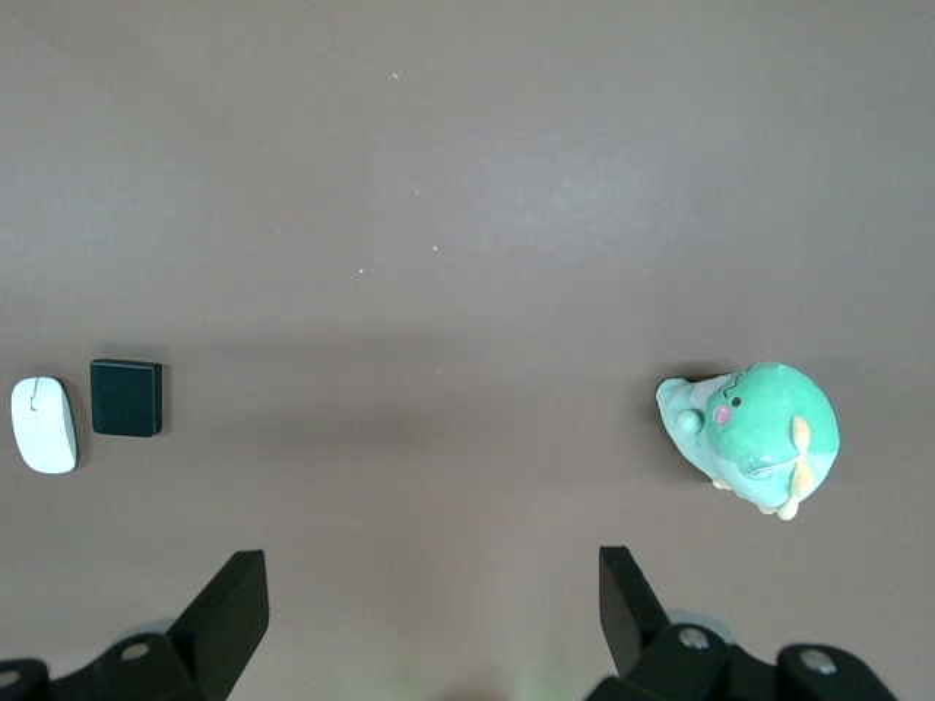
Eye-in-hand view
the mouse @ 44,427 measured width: 2.5 inches
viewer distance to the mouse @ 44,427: 24.5 inches
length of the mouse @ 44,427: 4.4 inches
